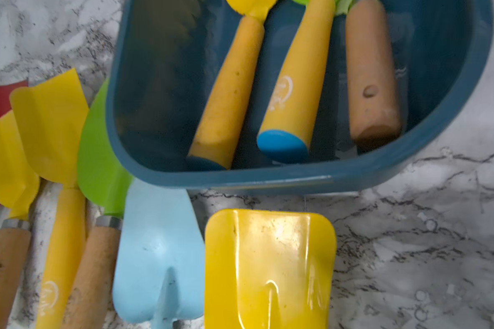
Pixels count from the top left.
Is the yellow handle seen at x=217, y=135 small enough across to fit a 0.01 meters opening?
no
Need depth of the yellow shovel seen at x=270, y=253 from the camera. Use meters.
about 0.14 meters
